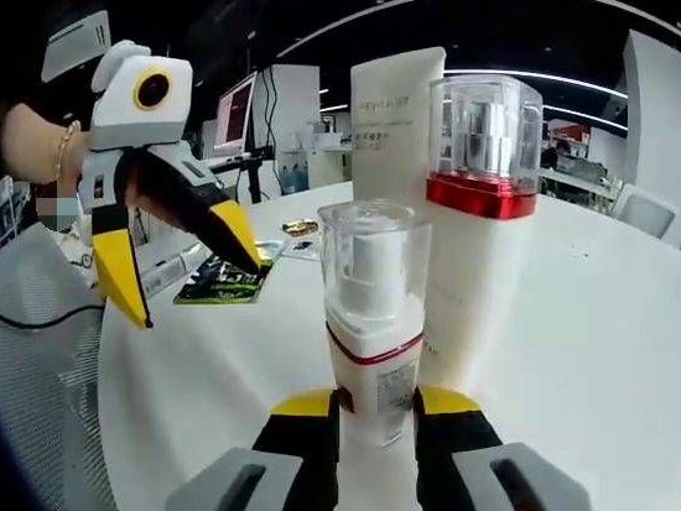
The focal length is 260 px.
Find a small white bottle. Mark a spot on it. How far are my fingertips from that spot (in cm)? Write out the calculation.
Where the fingertips would meet: pixel (398, 382), depth ~ 12.8 cm
Small white bottle: pixel (375, 240), depth ~ 6.4 cm
Forward = object depth - fingertip depth = 6.4 - 12.8 = -6.4 cm
Right of the fingertips ~ -1.1 cm
Down from the fingertips ~ -6.4 cm
Straight-line distance = sqrt(forward**2 + right**2 + down**2) = sqrt((-6.4)**2 + (-1.1)**2 + (-6.4)**2) = 9.1 cm
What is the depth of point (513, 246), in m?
0.084
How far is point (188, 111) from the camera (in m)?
0.124
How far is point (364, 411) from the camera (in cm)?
9.0
